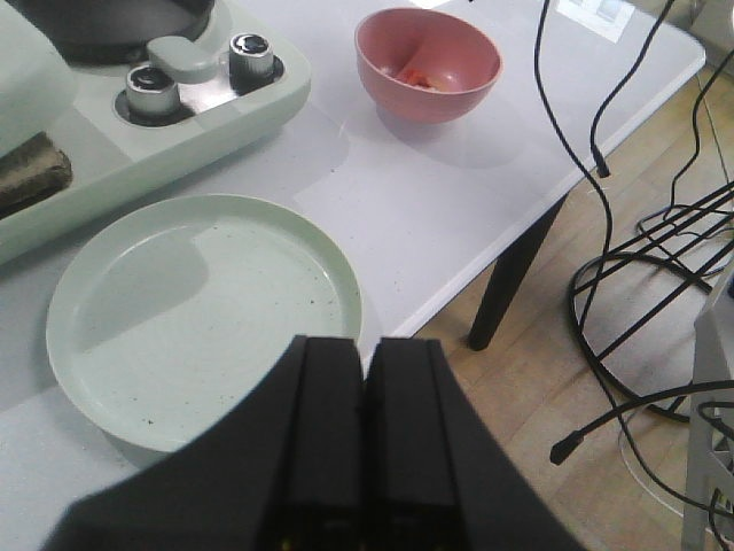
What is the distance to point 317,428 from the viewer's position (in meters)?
0.084

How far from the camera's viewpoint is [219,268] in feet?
1.267

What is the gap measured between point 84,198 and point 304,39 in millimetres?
321

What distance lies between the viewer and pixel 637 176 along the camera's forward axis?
6.095ft

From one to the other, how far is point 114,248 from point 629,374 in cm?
130.9

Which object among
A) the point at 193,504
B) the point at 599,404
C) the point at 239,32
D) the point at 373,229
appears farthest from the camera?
the point at 599,404

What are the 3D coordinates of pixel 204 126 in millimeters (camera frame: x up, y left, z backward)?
(85, 113, -392)

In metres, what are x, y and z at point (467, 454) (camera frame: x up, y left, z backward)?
(-0.028, -0.014, -0.078)

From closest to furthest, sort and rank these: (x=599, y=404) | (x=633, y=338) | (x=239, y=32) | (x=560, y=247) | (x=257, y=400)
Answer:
(x=257, y=400)
(x=239, y=32)
(x=599, y=404)
(x=633, y=338)
(x=560, y=247)

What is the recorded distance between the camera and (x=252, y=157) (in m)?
0.465

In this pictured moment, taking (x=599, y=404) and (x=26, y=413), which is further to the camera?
(x=599, y=404)

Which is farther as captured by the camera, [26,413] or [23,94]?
[26,413]

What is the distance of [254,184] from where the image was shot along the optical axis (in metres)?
0.447

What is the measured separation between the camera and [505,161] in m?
0.517

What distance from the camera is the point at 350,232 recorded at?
0.432 metres

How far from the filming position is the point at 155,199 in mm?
418

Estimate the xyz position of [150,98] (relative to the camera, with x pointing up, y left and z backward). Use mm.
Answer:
(100, 144, -375)

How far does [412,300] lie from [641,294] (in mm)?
1334

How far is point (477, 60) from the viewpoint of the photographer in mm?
538

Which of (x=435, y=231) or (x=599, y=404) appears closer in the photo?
(x=435, y=231)

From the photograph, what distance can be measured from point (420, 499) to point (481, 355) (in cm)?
130.2

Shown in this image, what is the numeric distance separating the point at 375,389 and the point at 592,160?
1.657 ft

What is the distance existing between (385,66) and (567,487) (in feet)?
3.247
